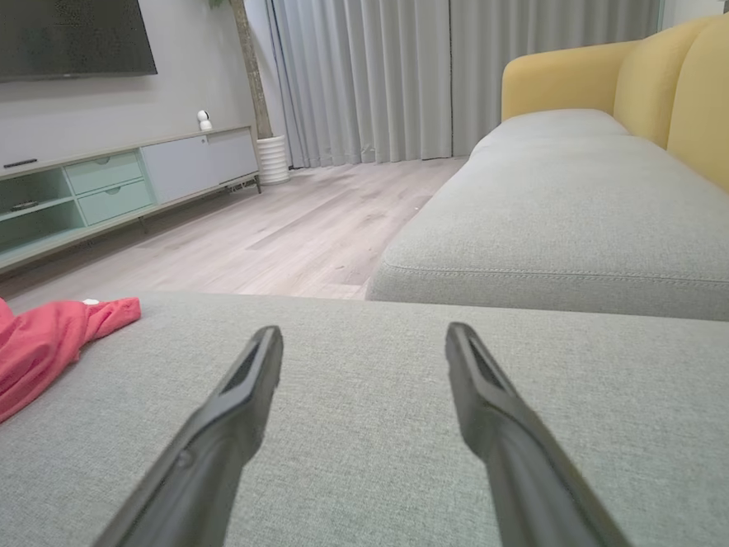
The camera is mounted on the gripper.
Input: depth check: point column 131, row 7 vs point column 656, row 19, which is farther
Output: point column 656, row 19
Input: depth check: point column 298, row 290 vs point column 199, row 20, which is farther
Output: point column 199, row 20
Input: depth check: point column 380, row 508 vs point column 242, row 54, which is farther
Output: point column 242, row 54
